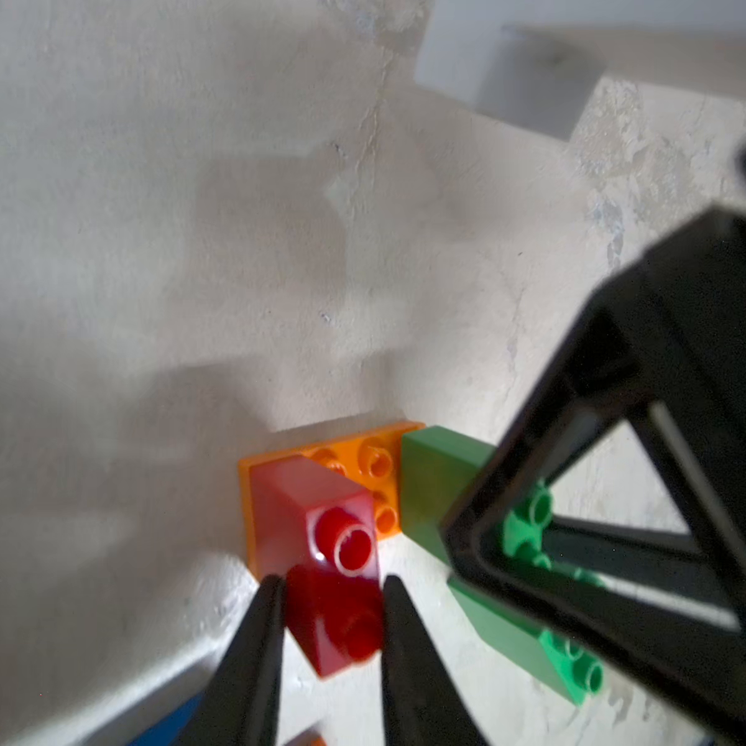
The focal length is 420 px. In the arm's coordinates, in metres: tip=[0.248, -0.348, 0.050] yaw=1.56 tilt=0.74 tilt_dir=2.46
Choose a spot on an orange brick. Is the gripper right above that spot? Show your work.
Orange brick: at (373, 455)
Spot straight below the gripper: (336, 598)
Gap right in the image: about 0.025 m
Gap up in the image: about 0.027 m
Image right, in the arm's axes = (cos(yaw), sin(yaw)) = (cos(1.56), sin(1.56)) = (0.011, 1.000)
Image up, in the arm's axes = (-sin(yaw), cos(yaw)) = (-1.000, 0.011)
Move = gap right * image right + gap up * image up = 0.025 * (0.011, 1.000) + 0.027 * (-1.000, 0.011) = (-0.027, 0.025) m
New position = tip + move = (0.248, -0.348) + (-0.027, 0.025) = (0.221, -0.323) m
Distance to move = sqrt((-0.027)^2 + 0.025^2) = 0.037 m
Lined up (within 0.02 m)? 0.037 >= 0.02, so no
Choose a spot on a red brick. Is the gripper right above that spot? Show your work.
Red brick: at (314, 516)
Spot straight below the gripper: (336, 598)
Gap right in the image: about -0.011 m
Gap up in the image: about 0.021 m
Image right, in the arm's axes = (cos(yaw), sin(yaw)) = (cos(1.56), sin(1.56)) = (0.011, 1.000)
Image up, in the arm's axes = (-sin(yaw), cos(yaw)) = (-1.000, 0.011)
Move = gap right * image right + gap up * image up = -0.011 * (0.011, 1.000) + 0.021 * (-1.000, 0.011) = (-0.021, -0.011) m
New position = tip + move = (0.248, -0.348) + (-0.021, -0.011) = (0.227, -0.359) m
Distance to move = sqrt((-0.021)^2 + (-0.011)^2) = 0.024 m
Lined up (within 0.02 m)? 0.024 >= 0.02, so no
